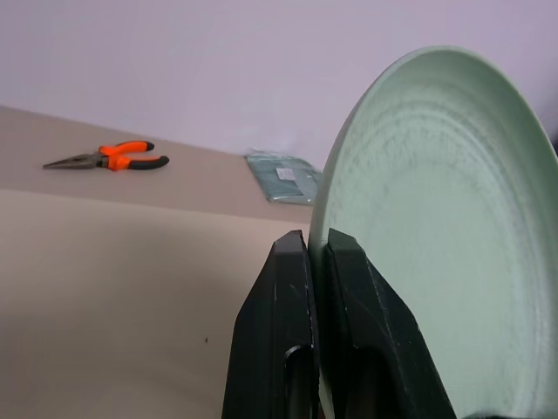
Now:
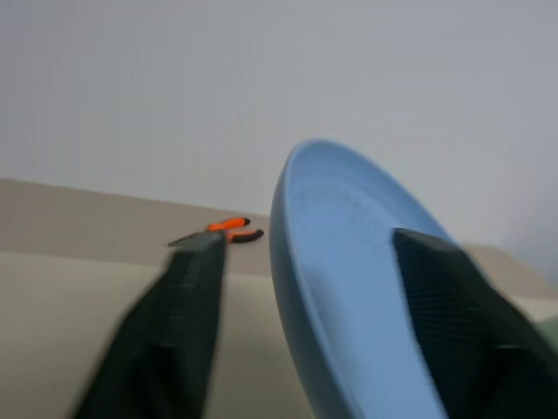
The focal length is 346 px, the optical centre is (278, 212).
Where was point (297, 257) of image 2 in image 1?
moved
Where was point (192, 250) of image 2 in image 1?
on the gripper
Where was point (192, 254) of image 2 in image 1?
on the gripper
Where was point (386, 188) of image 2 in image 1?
moved
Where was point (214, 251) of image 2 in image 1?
on the gripper
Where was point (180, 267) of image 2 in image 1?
on the gripper
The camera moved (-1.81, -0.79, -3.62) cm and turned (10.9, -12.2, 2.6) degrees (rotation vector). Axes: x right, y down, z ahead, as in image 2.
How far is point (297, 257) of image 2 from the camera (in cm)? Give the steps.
Same point in image 1: it moved, so can't triangulate
Estimated depth ≈ 9.6 cm
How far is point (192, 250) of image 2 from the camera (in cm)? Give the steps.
Same point in image 1: it moves with the camera, so can't triangulate
Estimated depth ≈ 8.0 cm
